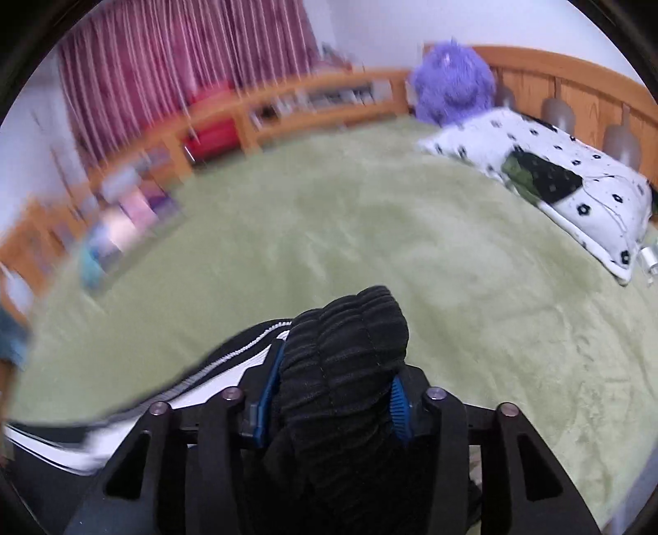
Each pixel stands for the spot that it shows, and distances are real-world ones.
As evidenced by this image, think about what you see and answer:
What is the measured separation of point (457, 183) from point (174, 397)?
0.593 meters

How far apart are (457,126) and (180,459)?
83.6cm

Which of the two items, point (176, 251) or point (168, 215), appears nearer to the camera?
point (176, 251)

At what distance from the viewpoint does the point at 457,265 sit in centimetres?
29.1

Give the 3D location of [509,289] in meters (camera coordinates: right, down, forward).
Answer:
(0.204, 0.011, 0.245)

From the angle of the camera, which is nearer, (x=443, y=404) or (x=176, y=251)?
(x=443, y=404)

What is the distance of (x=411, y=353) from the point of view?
221 mm

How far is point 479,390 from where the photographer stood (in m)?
0.178

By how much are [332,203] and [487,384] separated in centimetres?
40.2

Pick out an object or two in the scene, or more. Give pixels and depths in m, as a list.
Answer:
- purple plush (452, 82): 0.592 m
- striped leg (230, 371): 0.230 m

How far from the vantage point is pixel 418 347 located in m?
0.224

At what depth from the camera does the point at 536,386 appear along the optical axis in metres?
0.160

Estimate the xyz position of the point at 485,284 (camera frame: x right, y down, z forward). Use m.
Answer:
(0.176, 0.005, 0.259)

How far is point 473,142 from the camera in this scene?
1.685ft

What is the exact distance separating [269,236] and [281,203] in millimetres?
125

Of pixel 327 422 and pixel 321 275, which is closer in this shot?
pixel 327 422

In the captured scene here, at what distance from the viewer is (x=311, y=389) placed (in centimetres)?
8.7

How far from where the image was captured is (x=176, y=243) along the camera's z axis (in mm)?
511
